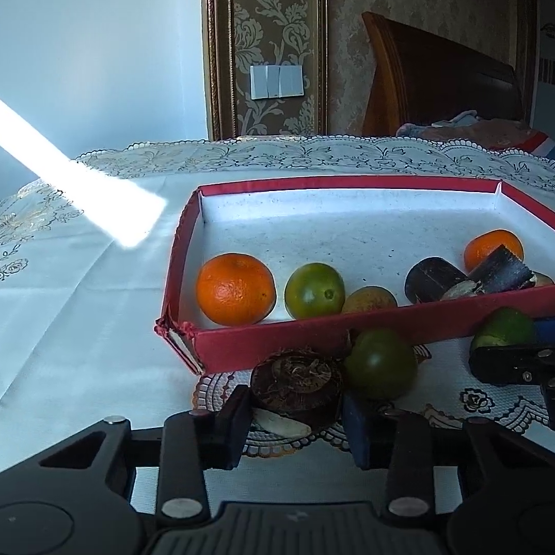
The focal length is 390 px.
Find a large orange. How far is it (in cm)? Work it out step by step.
Pixel: (236, 287)
Endpoints: (195, 294), (274, 284)
Apparent size = √((274 − 195)² + (294 − 284)²) = 80 px
True size ≈ 4.2 cm
Depth = focal length × true size / apparent size = 390 × 4.2 / 80 = 20.5 cm
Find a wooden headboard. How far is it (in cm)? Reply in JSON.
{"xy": [430, 78], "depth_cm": 125.1}
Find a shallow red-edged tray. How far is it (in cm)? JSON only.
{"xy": [373, 227], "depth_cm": 32.0}
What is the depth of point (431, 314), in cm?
18.1
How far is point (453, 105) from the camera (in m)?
1.406
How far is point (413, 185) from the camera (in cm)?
34.6
